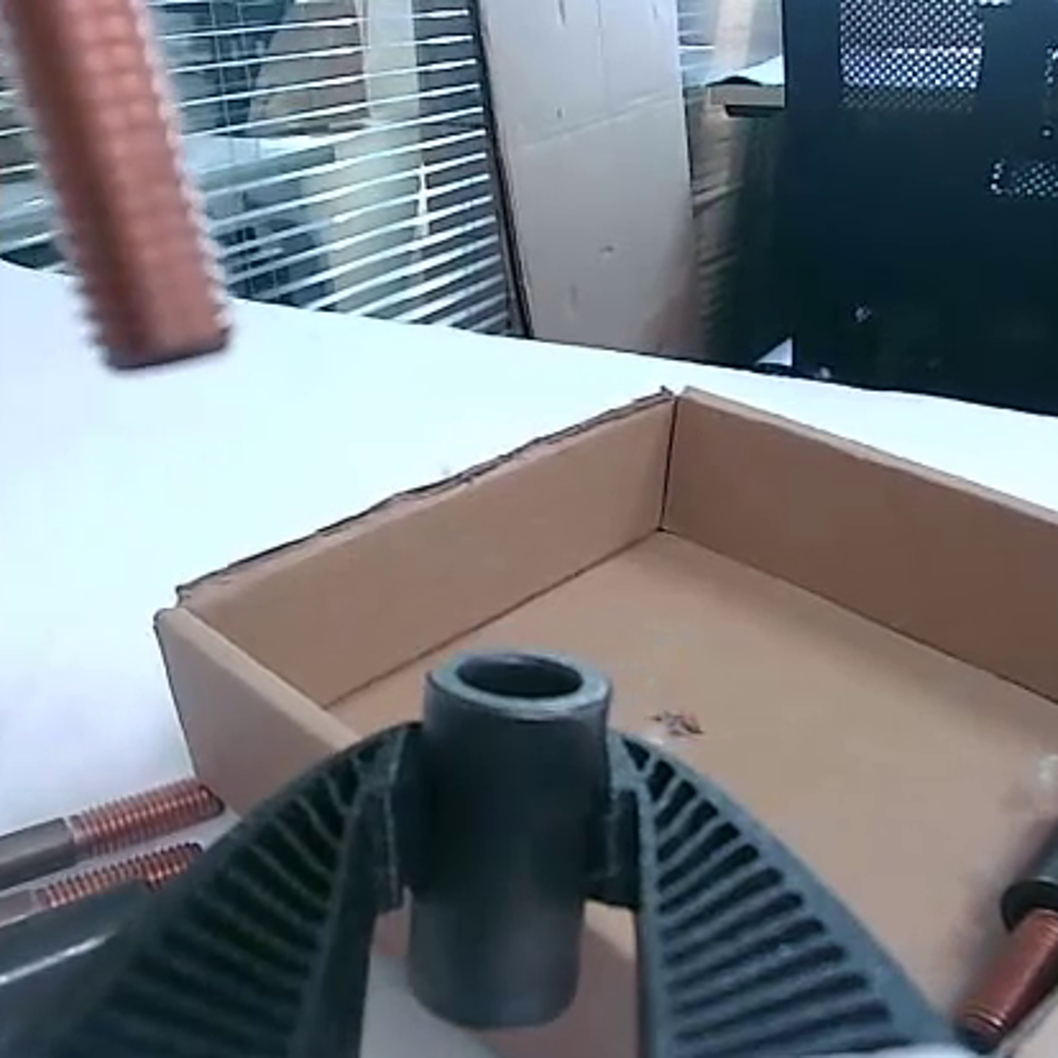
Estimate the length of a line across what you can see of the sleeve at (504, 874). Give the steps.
Real span ≈ 3.9 cm
Opposite edges: (504, 652), (504, 1028)
Span in the image = 1028 - 652 = 376 px
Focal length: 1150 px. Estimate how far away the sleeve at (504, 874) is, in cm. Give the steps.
Depth = focal length × real span / span in the image = 1150 × 3.9 / 376 = 11.9 cm
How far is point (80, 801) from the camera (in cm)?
23.5
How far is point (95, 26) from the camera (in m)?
0.063
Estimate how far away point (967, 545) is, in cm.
26.2
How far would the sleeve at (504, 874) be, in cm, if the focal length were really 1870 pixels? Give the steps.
Depth = focal length × real span / span in the image = 1870 × 3.9 / 376 = 19.4 cm
